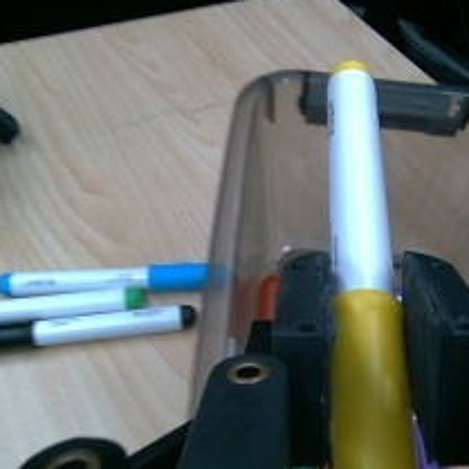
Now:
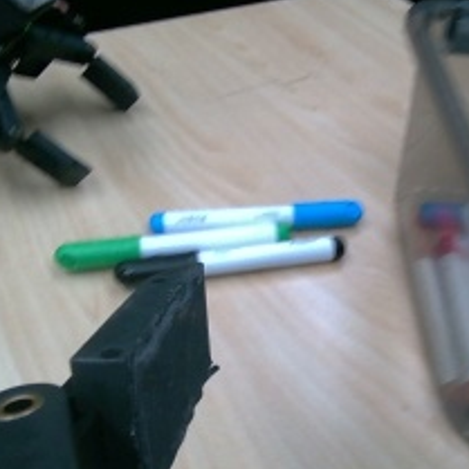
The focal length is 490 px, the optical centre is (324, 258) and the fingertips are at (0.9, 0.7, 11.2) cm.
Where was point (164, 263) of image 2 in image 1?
[1, 333]
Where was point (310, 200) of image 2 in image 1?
[171, 262]
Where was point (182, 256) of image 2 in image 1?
[22, 325]
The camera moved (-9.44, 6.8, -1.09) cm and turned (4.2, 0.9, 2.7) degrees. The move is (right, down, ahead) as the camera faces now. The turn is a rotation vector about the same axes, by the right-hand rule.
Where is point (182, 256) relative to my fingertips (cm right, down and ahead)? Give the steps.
Match in image 1: (22, 325)
Lens distortion: small
Without the rotation = (22, 325) rotated by (-4.2, -0.9, -2.7) degrees = (11, 378)
Shift in x = 11 - 182 = -171 px
Pixels from centre = 11 - 324 = -313 px
Depth = (focal length · move right - pixels from centre · move ahead) / shift = (490 · (-9.44) - (-313) · (-1.09)) / (-171) = (-4625.6 - 341.17) / (-171) = -4966.77 / (-171) = 29.0 cm
Right of the camera = (x - centre x) · depth / focal length = (182 - 324) · 29.0 / 490 = -8.4 cm
Down from the camera = (y - centre y) · depth / focal length = (256 - 258) · 29.0 / 490 = -0.1 cm
From the fingertips = (right, down, depth) - fingertips = (-8.4, -0.1, 29.0) - (0.9, 0.7, 11.2) = (-9.3, -0.8, 17.8) cm
Between the fingers? no
